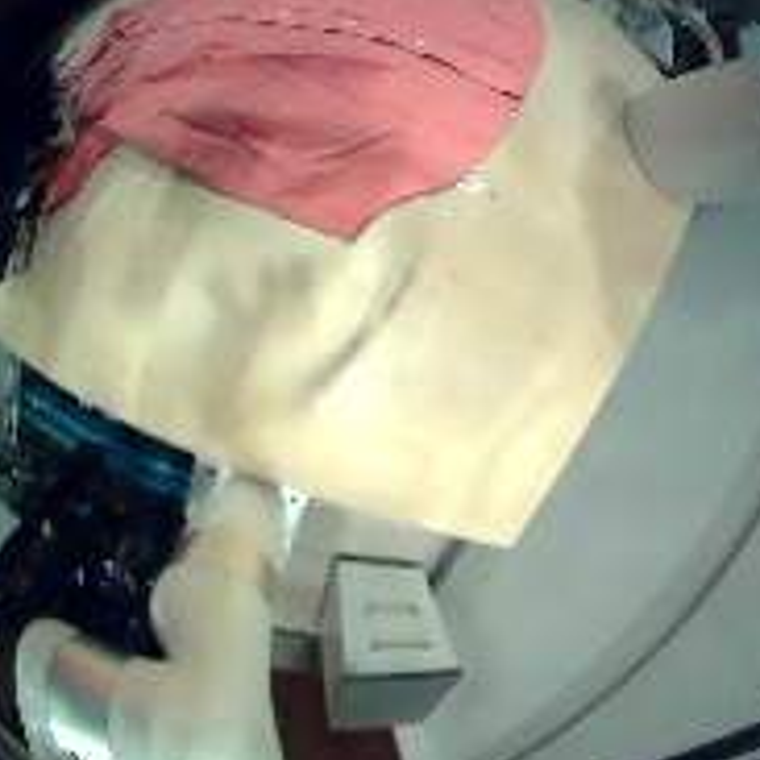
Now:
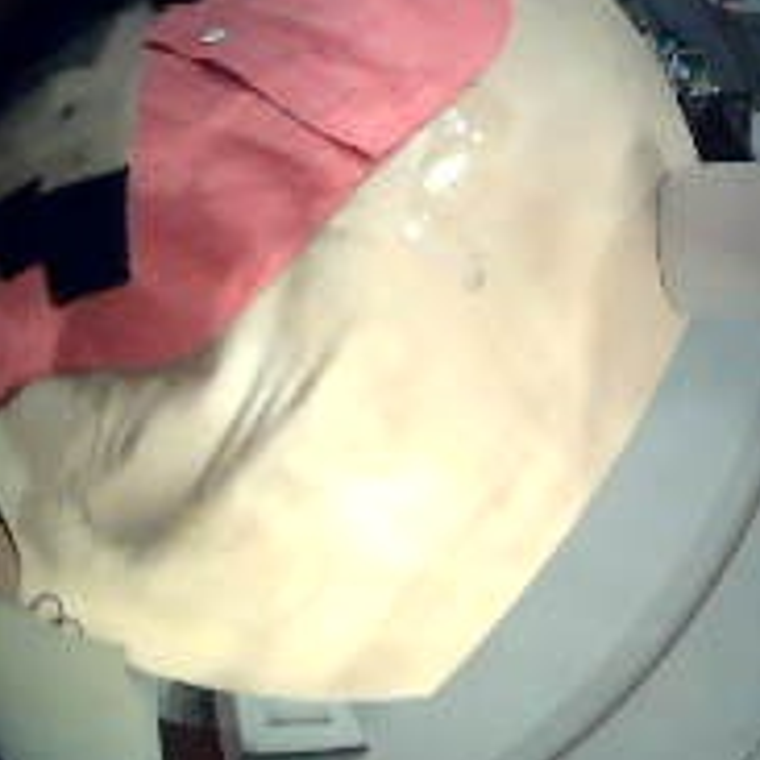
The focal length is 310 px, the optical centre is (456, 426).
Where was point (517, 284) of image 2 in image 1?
[520, 190]
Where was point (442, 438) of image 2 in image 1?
[488, 286]
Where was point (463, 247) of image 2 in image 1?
[480, 173]
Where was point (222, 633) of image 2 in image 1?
[347, 436]
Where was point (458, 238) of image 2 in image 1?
[477, 169]
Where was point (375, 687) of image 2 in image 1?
[459, 520]
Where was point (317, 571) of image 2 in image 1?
[415, 380]
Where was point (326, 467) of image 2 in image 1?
[418, 302]
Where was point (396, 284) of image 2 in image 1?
[446, 197]
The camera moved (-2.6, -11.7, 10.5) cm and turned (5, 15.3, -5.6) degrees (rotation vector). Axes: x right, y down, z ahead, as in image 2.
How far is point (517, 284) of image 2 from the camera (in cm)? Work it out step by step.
Match in image 1: (520, 190)
Lens distortion: too large to triangulate
Estimated depth ~ 18.2 cm
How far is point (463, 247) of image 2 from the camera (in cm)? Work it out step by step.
Match in image 1: (480, 173)
Lens distortion: too large to triangulate
Estimated depth ~ 15.6 cm
